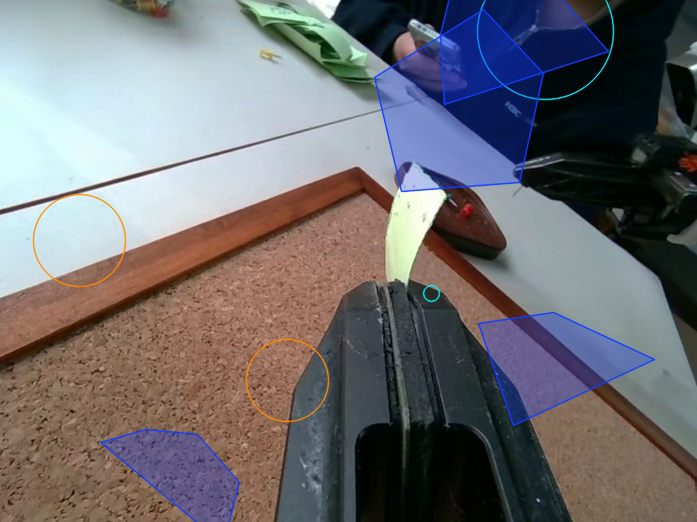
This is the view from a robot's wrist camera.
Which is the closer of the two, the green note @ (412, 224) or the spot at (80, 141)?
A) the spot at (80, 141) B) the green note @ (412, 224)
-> B
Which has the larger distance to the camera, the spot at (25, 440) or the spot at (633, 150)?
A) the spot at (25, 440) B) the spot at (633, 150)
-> B
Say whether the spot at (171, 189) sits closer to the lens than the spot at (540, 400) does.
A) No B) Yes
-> B
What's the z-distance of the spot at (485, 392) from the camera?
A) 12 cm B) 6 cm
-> B
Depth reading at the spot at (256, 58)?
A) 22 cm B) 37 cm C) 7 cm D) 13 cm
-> B
